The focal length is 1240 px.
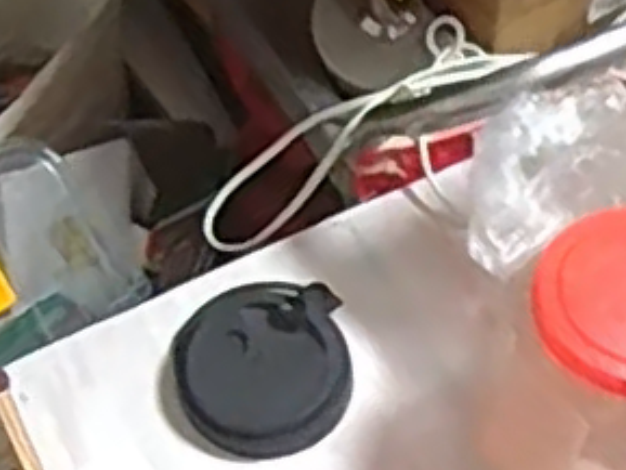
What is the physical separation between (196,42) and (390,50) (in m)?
0.426

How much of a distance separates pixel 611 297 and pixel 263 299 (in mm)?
188

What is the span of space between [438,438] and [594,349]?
0.117 metres

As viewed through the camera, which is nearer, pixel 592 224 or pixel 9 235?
pixel 592 224

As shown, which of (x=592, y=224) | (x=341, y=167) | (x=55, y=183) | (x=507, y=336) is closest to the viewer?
(x=592, y=224)

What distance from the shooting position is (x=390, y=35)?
2.446 ft

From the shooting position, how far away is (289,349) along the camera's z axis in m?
0.629

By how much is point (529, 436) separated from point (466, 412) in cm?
3.7

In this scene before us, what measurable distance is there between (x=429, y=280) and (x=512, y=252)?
0.079m

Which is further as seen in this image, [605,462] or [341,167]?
[341,167]

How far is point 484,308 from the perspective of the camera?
666mm

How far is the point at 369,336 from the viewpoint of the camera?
66.2 centimetres

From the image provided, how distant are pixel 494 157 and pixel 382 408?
0.455ft

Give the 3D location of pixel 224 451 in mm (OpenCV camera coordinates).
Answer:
(-44, 109, 620)

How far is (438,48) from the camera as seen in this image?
72.9 centimetres

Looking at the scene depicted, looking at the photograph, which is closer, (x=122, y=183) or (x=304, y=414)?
(x=304, y=414)

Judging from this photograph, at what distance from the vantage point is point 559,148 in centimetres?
60.6

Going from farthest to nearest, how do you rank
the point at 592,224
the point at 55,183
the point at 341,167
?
the point at 55,183 → the point at 341,167 → the point at 592,224

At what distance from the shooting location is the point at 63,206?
84.8 cm

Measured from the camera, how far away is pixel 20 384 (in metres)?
0.635

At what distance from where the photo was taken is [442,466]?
617 millimetres

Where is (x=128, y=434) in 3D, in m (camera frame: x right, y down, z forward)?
(-0.095, 0.103, 0.633)

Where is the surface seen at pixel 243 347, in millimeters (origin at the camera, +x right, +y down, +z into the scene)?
(-35, 57, 632)
